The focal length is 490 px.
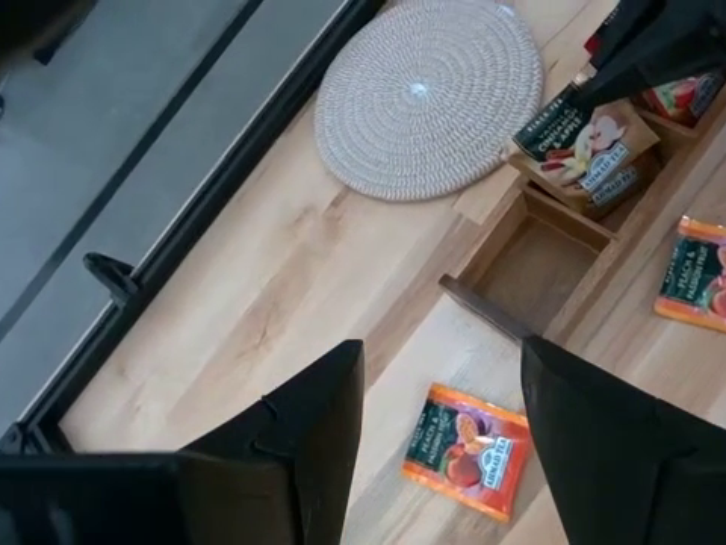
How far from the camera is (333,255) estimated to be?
405 mm

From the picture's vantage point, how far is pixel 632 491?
61 mm

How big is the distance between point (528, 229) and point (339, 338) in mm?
163

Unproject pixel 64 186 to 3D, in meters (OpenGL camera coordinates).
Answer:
(-1.158, 0.332, -1.989)

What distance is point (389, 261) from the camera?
15.06 inches

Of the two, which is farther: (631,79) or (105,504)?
(631,79)

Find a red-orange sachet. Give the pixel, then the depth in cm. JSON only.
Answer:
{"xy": [469, 453], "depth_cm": 31.1}

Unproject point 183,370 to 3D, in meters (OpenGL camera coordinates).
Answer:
(-0.154, -0.084, -0.433)

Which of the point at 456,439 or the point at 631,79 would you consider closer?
the point at 631,79

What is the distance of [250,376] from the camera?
0.404 meters

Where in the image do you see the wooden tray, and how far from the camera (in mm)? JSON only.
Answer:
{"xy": [549, 250], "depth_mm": 327}

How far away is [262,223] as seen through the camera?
44.5 centimetres

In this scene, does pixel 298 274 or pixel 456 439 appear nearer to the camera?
pixel 456 439

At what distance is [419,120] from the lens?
399 mm

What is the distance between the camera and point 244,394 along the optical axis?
401 mm

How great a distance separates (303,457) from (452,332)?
0.291m

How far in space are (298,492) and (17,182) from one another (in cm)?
253.4

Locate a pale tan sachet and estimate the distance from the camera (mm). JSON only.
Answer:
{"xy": [575, 140], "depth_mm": 278}

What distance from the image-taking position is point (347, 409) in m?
0.087

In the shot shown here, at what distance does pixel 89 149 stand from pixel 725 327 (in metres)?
2.198
